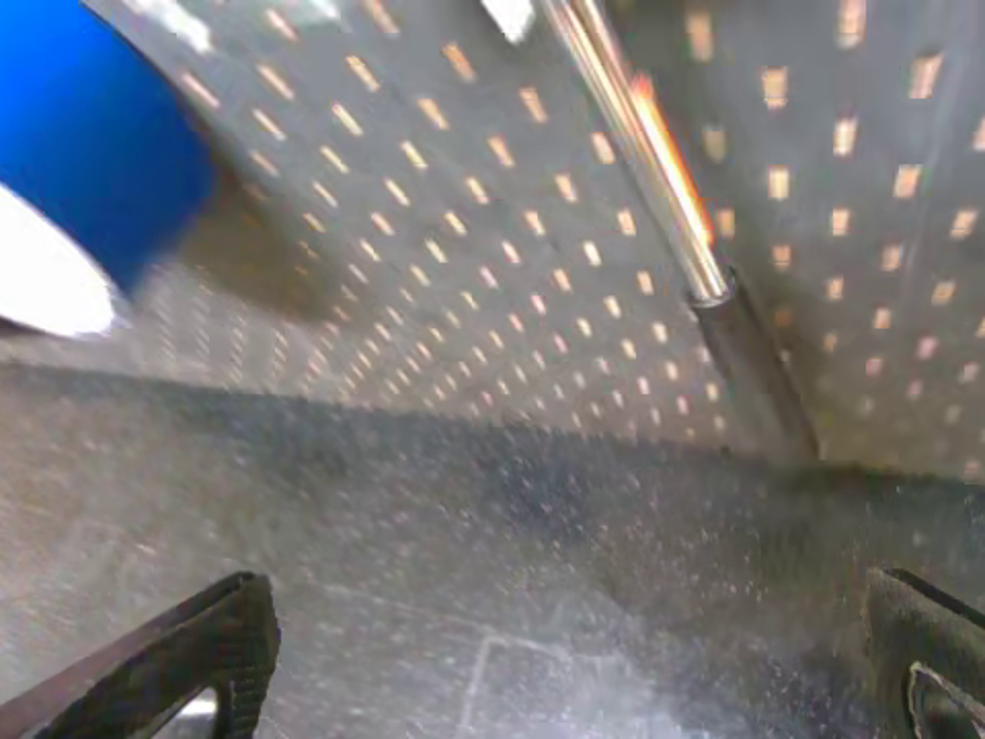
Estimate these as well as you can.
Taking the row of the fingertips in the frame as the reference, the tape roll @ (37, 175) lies above it.
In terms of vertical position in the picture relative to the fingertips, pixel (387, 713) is further down.
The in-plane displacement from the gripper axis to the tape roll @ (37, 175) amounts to 11.9 cm to the left and 4.3 cm up.
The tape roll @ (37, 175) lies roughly 14.7 cm from the fingertips.
